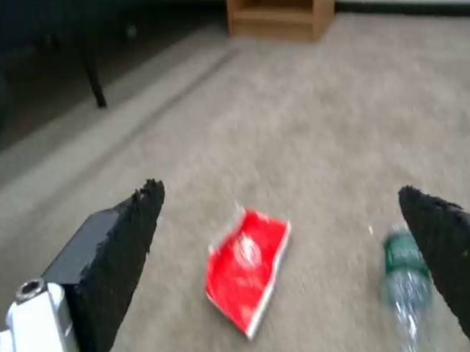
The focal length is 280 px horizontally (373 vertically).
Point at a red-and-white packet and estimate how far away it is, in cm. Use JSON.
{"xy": [243, 263], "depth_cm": 40.0}
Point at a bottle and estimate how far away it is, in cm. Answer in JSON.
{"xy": [406, 272], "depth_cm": 34.4}
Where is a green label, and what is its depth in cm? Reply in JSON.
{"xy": [402, 255], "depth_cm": 35.6}
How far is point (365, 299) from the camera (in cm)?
38.8
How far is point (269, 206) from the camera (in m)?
0.525
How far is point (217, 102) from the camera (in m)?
0.836
